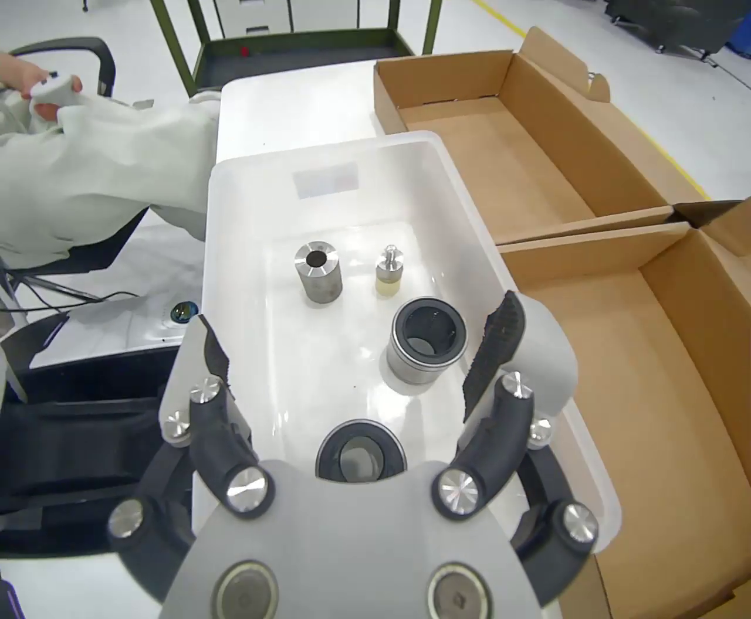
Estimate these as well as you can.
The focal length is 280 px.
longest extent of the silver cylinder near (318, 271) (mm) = 58
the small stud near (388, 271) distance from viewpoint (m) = 0.240
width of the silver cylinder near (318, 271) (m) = 0.034
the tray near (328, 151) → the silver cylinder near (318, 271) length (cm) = 10.2
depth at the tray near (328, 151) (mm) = 233
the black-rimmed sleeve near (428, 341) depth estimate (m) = 0.249
